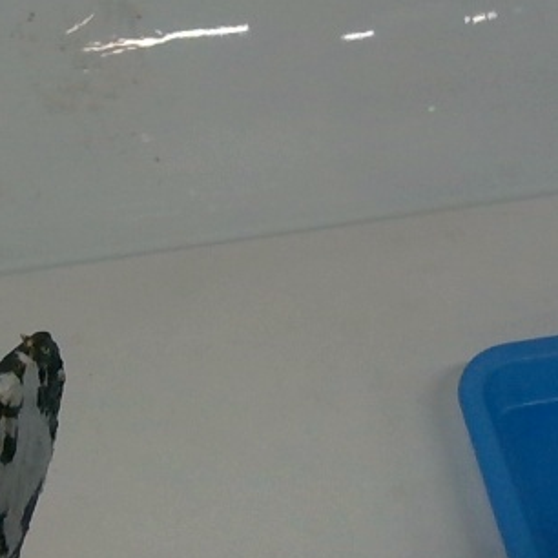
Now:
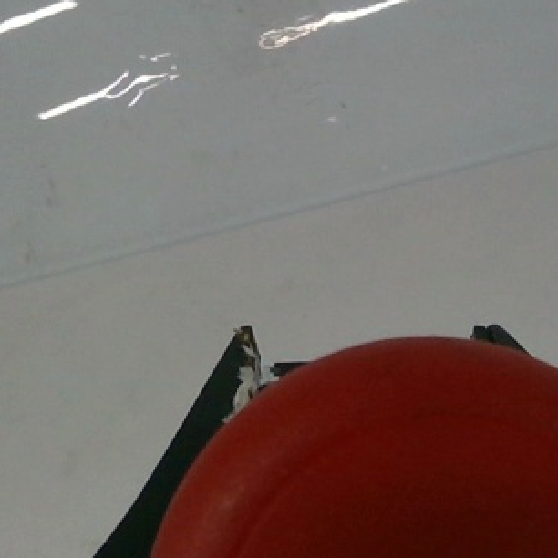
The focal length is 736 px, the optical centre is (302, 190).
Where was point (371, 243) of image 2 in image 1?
[167, 302]
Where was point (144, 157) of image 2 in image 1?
out of view
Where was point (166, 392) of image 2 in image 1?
out of view
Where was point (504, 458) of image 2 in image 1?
on the gripper
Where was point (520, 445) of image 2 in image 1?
on the gripper
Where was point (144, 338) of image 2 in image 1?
out of view
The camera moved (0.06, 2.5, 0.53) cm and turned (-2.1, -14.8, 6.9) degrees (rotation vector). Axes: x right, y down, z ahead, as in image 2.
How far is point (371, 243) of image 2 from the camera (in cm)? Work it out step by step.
Match in image 1: (167, 302)
Lens distortion: small
Without the rotation = (167, 302) rotated by (2.1, 14.8, -6.9) degrees = (371, 277)
Disparity in y = 277 - 243 = 34 px
Pixels from centre = 277 - 190 = 87 px
Depth = (focal length * move down - pixels from centre * move ahead) / disparity = (736 * 2.5 - 87 * 0.53) / 34 = (1840 - 46.11) / 34 = 1793.89 / 34 = 52.8 cm
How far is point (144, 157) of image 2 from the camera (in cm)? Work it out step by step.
Match in image 1: out of view, so can't triangulate
Depth ≈ 60.8 cm
